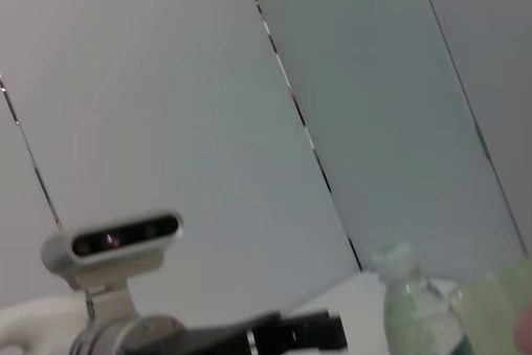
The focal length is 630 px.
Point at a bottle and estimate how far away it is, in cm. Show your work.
Location: (414, 316)
Edges: (384, 320), (445, 298)
Apparent span = √((445 − 384)² + (320 − 298)²) = 65 px
Physical span ≈ 4.9 cm
Distance from the camera = focal length × physical span / apparent span = 630 × 4.9 / 65 = 47.5 cm
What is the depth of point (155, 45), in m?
0.977
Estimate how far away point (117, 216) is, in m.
0.913
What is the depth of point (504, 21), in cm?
64.5
